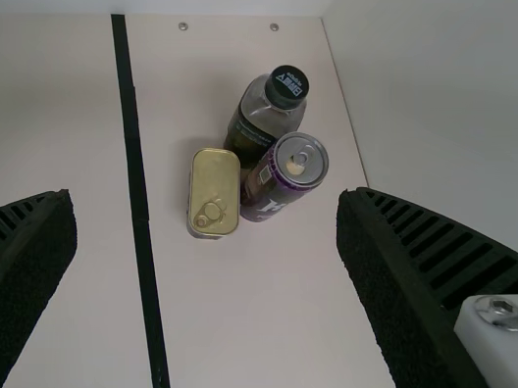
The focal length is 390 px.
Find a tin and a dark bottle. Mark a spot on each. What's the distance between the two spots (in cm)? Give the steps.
Tin: at (215, 186), depth ≈ 43.8 cm
Dark bottle: at (258, 127), depth ≈ 39.5 cm
Offset across the image ≈ 7.7 cm
Depth offset = 43.8 - 39.5 = 4.3 cm
Total distance = √(offset across the image² + depth offset²) = √(7.7² + 4.3²) = 8.8 cm
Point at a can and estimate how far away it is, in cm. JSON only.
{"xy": [273, 186], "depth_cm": 36.4}
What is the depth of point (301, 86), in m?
0.364
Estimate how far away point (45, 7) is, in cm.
49.7
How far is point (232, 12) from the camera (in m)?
0.573
